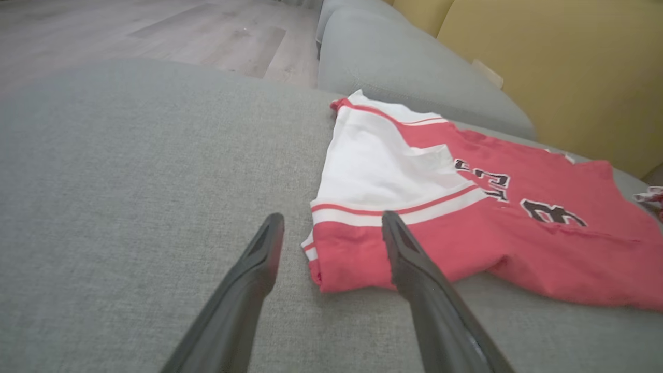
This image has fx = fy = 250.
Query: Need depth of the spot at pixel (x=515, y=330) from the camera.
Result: 0.156 meters
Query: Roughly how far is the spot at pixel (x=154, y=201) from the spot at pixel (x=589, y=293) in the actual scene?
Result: 0.310 meters
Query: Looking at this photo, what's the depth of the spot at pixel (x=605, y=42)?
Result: 0.561 meters
